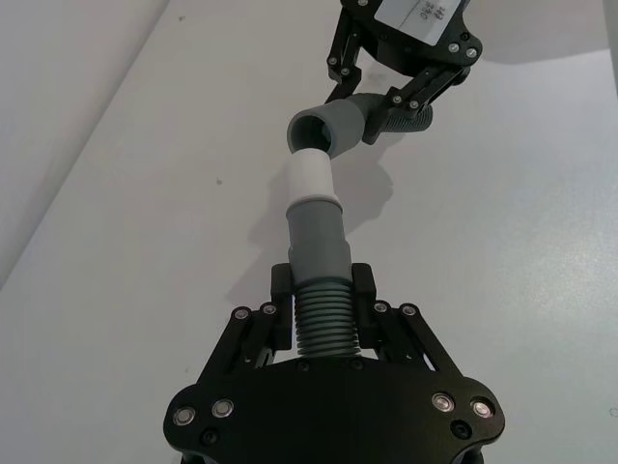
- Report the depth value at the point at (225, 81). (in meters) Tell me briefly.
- From the lens, the point at (225, 81) is about 0.38 meters away.
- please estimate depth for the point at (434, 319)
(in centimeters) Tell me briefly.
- From the viewpoint of this photo, the point at (434, 319) is 25 centimeters away.
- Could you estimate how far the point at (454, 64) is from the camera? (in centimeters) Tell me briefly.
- The point at (454, 64) appears at a camera distance of 21 centimeters.
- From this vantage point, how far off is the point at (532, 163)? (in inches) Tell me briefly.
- The z-distance from the camera to the point at (532, 163) is 12 inches.
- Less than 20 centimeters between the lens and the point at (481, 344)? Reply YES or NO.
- NO
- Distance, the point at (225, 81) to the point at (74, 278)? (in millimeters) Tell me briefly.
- Taking depth into account, the point at (225, 81) and the point at (74, 278) are 233 millimeters apart.
